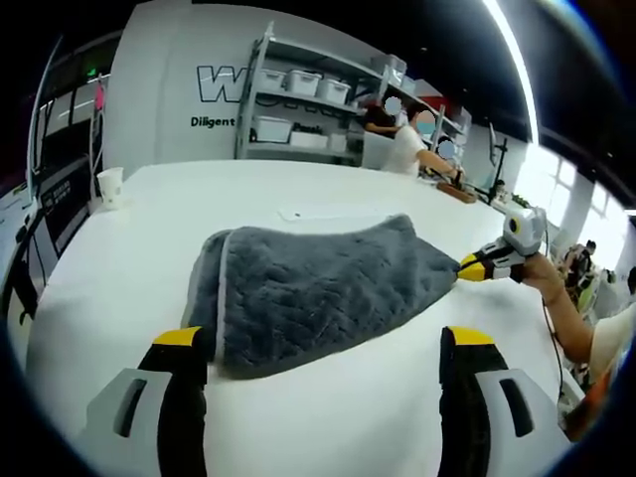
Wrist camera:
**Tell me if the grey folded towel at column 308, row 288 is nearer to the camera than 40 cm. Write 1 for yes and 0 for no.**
1

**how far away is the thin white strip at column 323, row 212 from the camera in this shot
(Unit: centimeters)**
46 cm.

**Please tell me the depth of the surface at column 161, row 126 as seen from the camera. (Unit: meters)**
1.54 m.

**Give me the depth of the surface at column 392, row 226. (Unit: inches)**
14 in.

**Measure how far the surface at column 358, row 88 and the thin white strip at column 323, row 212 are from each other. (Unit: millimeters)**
3010 mm.

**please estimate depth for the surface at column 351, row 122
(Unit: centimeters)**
269 cm.

